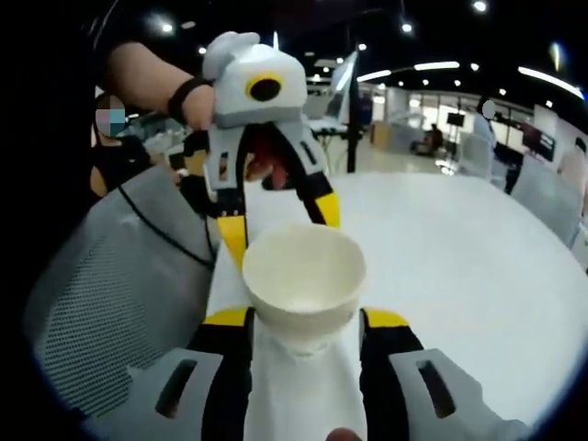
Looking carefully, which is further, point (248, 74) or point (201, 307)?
point (201, 307)

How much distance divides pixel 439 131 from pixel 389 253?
6.012m

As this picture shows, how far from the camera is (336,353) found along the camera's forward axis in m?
0.159

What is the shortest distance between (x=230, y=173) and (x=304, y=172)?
2.39 inches

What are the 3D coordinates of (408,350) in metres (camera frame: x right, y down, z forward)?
(0.045, 0.055, 0.062)

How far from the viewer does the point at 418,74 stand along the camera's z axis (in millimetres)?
3663

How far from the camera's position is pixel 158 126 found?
173.07 inches

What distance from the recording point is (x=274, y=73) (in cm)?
10.5

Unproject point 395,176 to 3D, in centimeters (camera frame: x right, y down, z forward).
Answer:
(31.5, -16.1, 60.5)

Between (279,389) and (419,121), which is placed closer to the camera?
(279,389)

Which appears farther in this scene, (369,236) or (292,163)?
(369,236)

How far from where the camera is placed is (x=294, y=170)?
167mm

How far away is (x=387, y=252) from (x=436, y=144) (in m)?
5.911

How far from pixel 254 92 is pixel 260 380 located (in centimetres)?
24.0

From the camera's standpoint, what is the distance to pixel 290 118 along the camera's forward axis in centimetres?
15.8

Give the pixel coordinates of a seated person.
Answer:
(115, 147)

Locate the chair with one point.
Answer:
[111,304]

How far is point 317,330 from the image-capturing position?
86 millimetres

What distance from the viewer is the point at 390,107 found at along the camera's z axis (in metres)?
4.698
